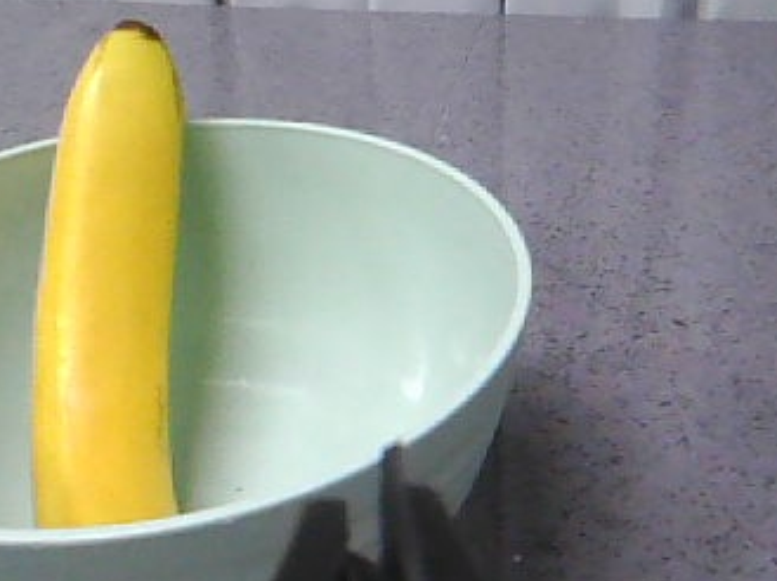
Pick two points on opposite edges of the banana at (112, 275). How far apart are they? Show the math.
Physical size ≈ 4.0 cm
Edge pixels: (40, 274), (175, 276)
Size in pixels = sqrt((175 - 40)^2 + (276 - 274)^2) = 135 px
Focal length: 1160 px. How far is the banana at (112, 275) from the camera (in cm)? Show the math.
Distance from the camera = focal length * physical size / size in pixels = 1160 * 4.0 / 135 = 34.4 cm
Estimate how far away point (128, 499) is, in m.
0.313
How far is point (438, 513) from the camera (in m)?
0.108
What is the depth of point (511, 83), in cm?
66.2
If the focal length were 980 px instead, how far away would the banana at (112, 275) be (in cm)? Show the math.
Distance from the camera = focal length * physical size / size in pixels = 980 * 4.0 / 135 = 29.0 cm
